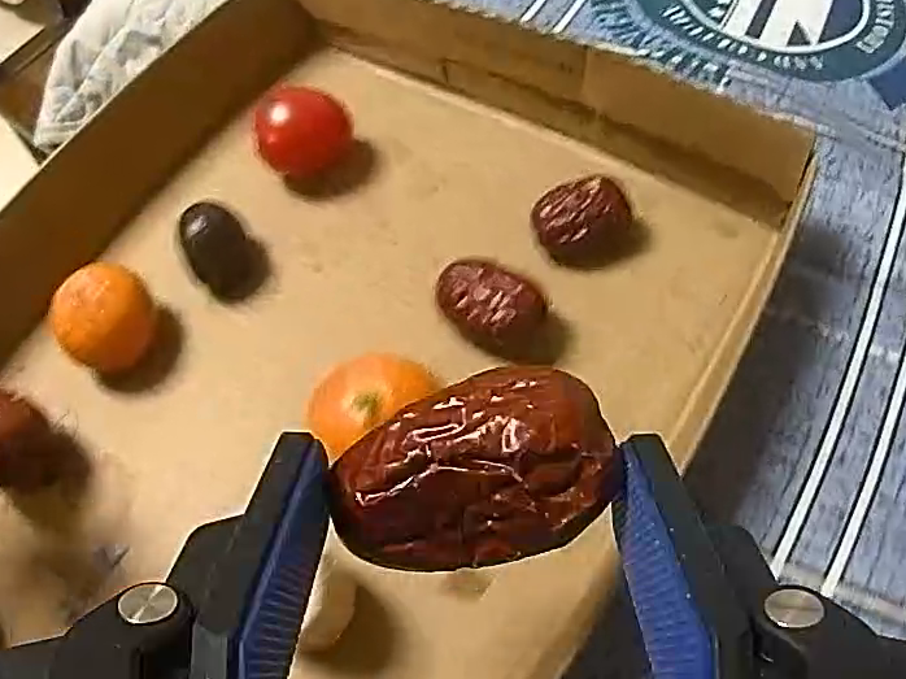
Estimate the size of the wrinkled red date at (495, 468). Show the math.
Real span: about 4.2 cm
Edge pixels: (335, 525), (608, 428)
Apparent span = sqrt((608 - 335)^2 + (525 - 428)^2) = 290 px
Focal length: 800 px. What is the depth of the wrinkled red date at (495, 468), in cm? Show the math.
Distance from the camera = focal length * real span / apparent span = 800 * 4.2 / 290 = 11.6 cm
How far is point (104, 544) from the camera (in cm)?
18.9
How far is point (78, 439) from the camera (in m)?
0.209
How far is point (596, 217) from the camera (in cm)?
21.7
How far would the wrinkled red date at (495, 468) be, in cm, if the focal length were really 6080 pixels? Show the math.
Distance from the camera = focal length * real span / apparent span = 6080 * 4.2 / 290 = 88.1 cm
